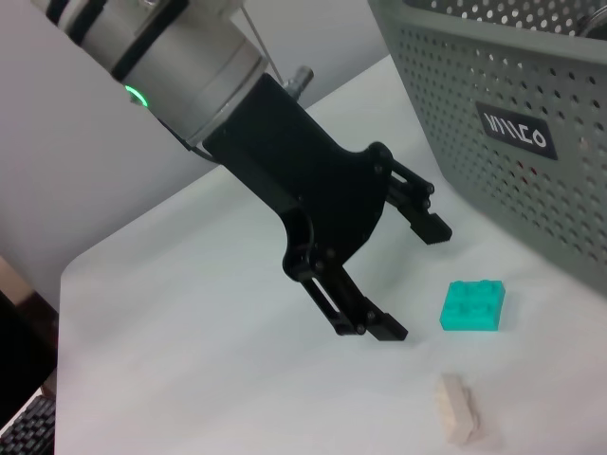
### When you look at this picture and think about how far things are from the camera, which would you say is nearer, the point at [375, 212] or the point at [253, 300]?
the point at [375, 212]

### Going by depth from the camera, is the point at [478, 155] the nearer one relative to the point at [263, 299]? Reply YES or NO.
YES

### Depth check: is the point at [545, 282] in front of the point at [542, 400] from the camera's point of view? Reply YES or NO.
NO

